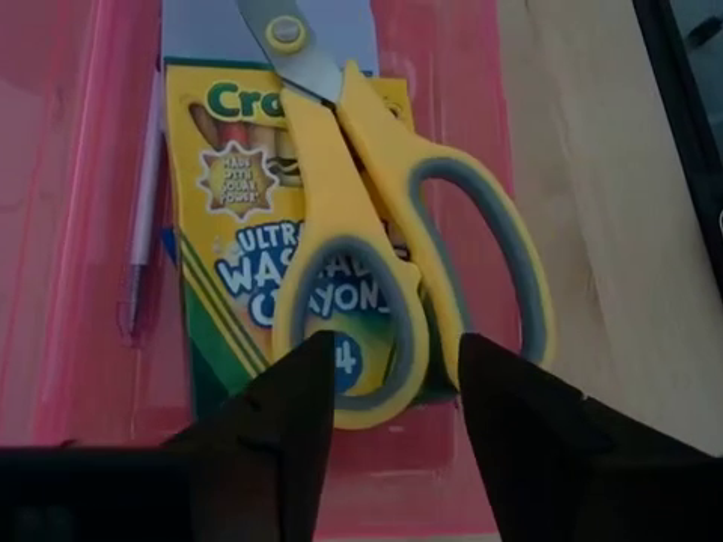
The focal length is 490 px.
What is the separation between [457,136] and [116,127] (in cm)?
12.7

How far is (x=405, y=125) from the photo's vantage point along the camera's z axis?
14.5 cm

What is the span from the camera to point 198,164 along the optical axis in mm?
128

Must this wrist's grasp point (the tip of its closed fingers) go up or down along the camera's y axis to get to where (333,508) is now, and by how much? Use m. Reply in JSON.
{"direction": "down", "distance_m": 0.056}

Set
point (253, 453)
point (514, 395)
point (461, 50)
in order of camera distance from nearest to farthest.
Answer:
1. point (253, 453)
2. point (514, 395)
3. point (461, 50)

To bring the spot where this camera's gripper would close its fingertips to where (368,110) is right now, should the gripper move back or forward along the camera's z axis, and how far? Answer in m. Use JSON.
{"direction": "forward", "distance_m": 0.026}

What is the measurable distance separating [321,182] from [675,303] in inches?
6.26

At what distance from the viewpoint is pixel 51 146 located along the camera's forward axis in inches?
6.55

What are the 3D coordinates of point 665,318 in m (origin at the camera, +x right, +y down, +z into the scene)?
(0.122, 0.019, 0.195)

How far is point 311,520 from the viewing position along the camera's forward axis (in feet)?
0.260

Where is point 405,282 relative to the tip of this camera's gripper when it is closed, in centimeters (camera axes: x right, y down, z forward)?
(0.1, -1.7, 1.5)

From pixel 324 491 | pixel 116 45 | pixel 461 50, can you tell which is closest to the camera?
pixel 324 491

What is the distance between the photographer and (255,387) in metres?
0.076

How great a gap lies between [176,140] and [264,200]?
27 millimetres

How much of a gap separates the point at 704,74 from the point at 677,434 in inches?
6.53

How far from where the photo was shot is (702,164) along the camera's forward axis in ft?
0.705

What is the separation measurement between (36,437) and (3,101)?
11.4cm

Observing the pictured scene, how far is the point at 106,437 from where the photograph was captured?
14.9 centimetres

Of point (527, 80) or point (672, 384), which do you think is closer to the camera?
point (672, 384)

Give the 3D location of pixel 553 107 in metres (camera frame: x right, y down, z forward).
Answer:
(0.082, -0.070, 0.209)

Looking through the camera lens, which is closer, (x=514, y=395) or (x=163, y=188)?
(x=514, y=395)

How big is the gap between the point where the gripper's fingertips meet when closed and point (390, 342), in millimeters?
21

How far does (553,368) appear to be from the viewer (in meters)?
0.181

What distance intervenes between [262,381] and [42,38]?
17.1cm

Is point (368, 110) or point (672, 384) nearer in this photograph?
point (368, 110)

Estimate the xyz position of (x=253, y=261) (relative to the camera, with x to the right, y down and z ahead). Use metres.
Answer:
(-0.028, -0.003, 0.128)

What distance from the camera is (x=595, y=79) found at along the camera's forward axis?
217 millimetres
